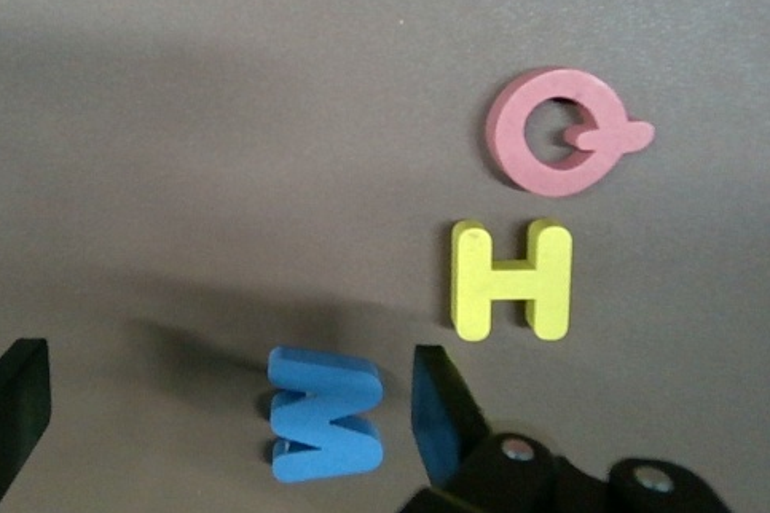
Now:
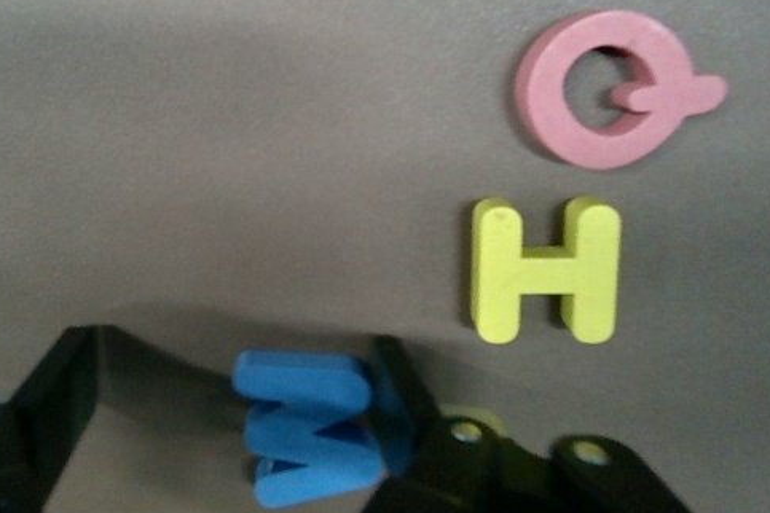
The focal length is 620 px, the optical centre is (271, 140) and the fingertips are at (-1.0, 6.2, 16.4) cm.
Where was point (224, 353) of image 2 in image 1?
[238, 337]
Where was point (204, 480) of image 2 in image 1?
[216, 446]
